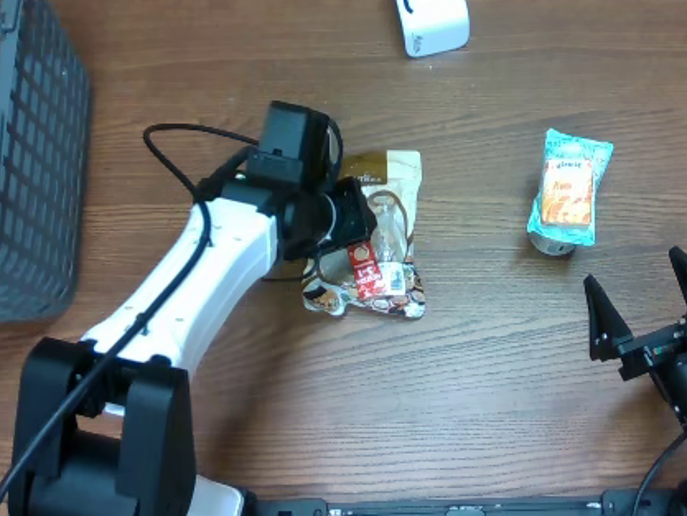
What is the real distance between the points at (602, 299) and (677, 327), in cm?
7.2
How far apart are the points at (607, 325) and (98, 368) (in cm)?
43.3
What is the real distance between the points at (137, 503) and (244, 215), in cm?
22.0
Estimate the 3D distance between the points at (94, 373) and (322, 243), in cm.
33.2
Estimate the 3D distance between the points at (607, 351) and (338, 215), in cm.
29.4
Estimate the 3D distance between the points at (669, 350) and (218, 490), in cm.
41.2
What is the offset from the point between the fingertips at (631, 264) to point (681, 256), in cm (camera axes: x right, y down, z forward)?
4.9, -0.8, -0.1
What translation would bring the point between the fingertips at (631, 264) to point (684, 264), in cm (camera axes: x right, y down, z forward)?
5.2, 0.0, -0.2
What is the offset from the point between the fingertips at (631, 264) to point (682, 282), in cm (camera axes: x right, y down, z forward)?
5.5, 1.9, 1.3
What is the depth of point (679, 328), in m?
0.686
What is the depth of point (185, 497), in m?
0.478
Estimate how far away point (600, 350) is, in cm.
71.3
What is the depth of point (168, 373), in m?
0.434
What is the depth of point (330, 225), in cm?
74.9
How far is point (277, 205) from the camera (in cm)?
59.1
